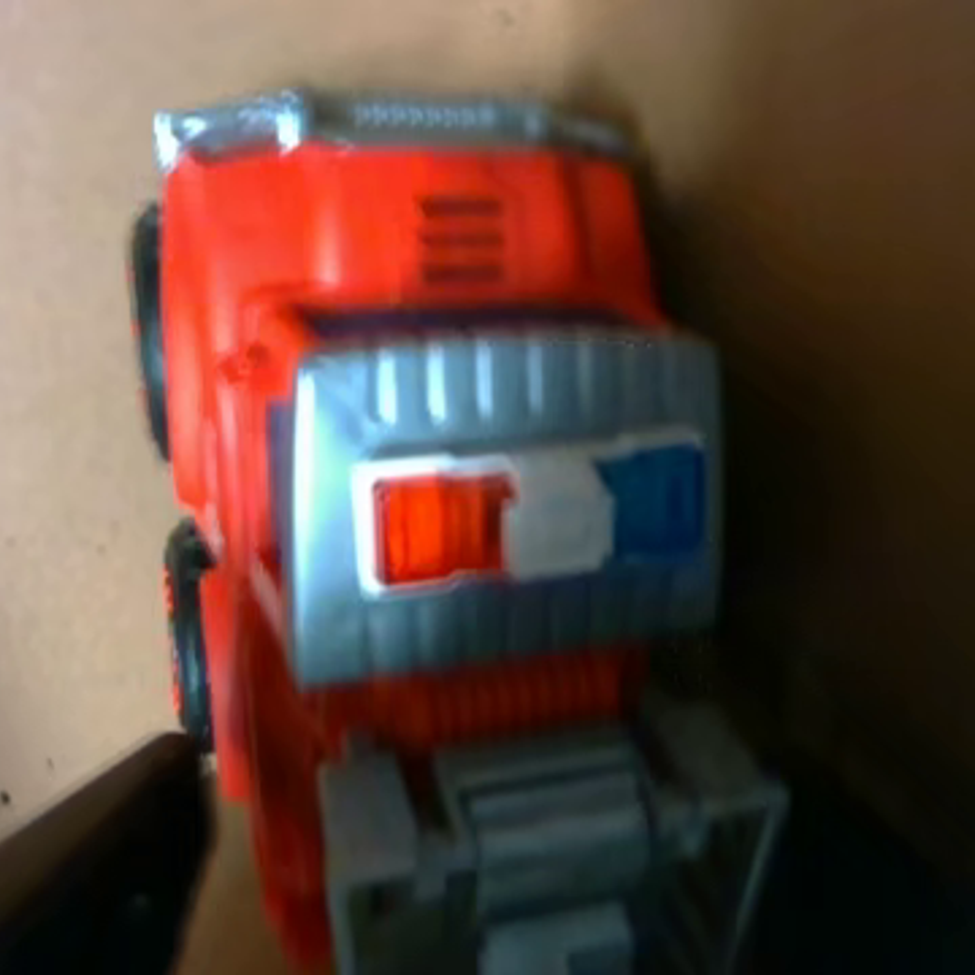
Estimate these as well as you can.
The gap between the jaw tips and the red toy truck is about 0.049 metres.
